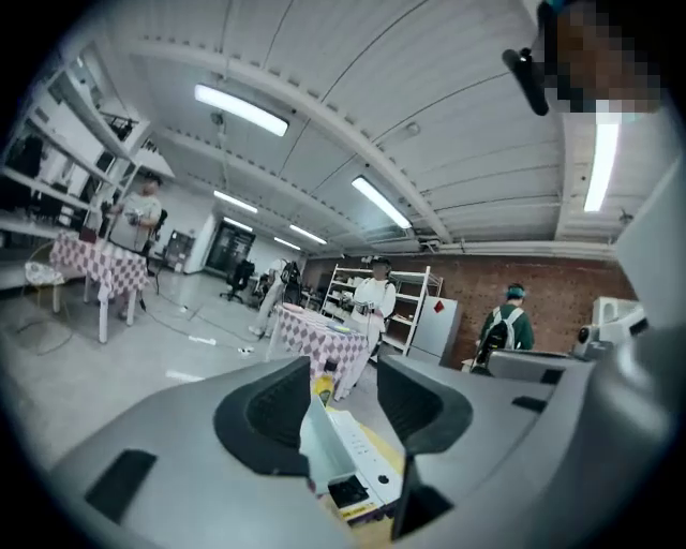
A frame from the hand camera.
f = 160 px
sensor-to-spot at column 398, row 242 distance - 11 feet
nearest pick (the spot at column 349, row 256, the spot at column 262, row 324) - the spot at column 262, row 324
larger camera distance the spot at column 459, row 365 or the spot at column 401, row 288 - the spot at column 401, row 288
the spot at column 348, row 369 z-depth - 4 feet
